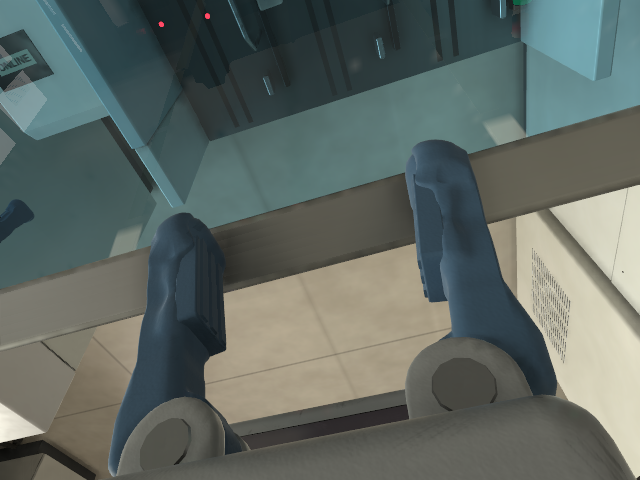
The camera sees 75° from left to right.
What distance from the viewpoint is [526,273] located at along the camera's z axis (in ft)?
5.96

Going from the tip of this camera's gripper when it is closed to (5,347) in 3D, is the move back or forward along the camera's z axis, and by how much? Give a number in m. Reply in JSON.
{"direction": "forward", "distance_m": 0.024}

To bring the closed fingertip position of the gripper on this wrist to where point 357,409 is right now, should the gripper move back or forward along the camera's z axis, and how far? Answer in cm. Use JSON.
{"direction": "forward", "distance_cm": 17.4}

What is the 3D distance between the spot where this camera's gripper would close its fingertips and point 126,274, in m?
0.07

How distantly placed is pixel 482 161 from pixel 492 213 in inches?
0.61

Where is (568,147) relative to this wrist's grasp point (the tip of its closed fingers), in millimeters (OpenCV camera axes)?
(74, -17, -5)

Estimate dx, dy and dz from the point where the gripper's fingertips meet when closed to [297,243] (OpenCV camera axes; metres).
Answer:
(-0.004, 0.010, 0.007)

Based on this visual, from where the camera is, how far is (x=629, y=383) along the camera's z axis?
1173 mm

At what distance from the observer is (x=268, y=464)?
0.157 ft

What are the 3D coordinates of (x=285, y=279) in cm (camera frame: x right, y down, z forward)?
(-17.0, 19.5, 204.7)

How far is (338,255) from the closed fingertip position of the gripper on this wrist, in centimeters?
1.7

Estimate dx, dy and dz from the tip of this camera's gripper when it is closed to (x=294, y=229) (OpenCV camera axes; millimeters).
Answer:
(-5, 6, 8)

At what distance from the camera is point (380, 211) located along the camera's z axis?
0.414ft

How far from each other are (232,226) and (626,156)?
0.384ft

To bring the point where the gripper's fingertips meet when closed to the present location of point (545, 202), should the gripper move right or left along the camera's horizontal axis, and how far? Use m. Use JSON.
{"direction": "right", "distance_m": 0.068}

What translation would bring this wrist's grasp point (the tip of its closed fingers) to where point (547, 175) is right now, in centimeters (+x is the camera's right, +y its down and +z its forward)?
(6.9, -1.0, -0.4)

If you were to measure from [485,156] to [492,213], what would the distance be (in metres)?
0.02

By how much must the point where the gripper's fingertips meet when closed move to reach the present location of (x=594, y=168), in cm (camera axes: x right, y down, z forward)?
(8.1, -1.1, -0.6)

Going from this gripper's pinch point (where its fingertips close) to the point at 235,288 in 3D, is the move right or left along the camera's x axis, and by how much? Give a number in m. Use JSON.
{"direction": "left", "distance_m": 0.024}

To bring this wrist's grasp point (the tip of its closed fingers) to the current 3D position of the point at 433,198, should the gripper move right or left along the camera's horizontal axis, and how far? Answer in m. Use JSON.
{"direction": "right", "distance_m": 0.030}
